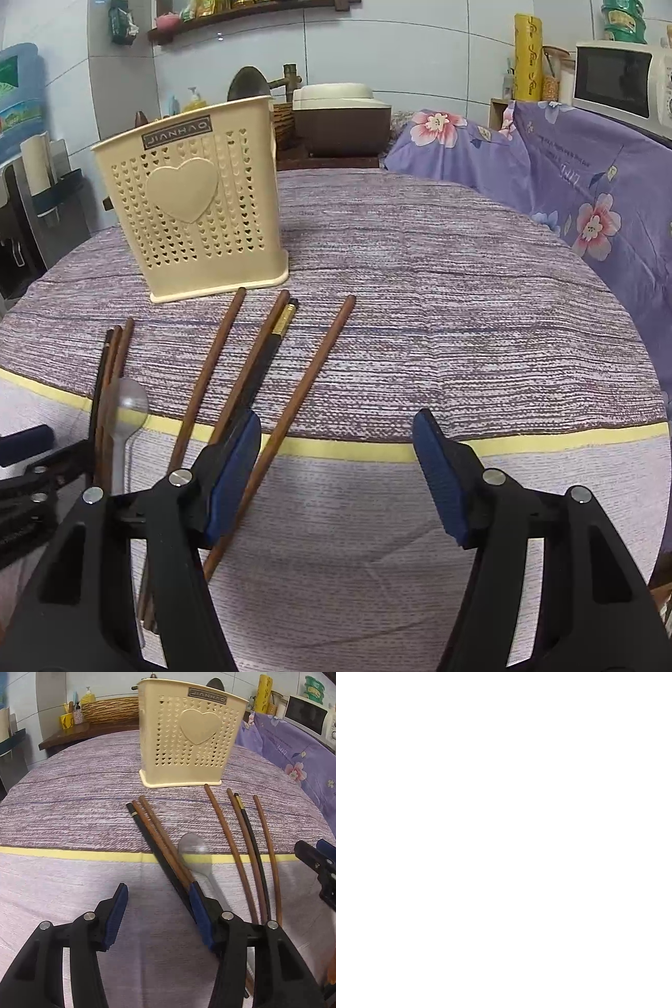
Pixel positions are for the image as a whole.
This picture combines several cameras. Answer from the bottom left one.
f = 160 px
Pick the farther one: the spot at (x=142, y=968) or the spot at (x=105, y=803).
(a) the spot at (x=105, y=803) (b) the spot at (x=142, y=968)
(a)

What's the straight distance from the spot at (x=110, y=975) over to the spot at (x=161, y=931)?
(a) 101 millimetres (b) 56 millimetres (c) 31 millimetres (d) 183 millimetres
(b)

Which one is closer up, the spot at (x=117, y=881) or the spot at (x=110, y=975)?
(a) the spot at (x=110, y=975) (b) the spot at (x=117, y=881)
(a)

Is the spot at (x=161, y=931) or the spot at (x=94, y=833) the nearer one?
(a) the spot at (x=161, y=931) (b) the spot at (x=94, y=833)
(a)

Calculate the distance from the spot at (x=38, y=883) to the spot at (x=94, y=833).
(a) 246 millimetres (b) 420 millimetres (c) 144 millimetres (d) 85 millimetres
(d)

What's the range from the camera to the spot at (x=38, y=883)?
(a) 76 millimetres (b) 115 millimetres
(b)

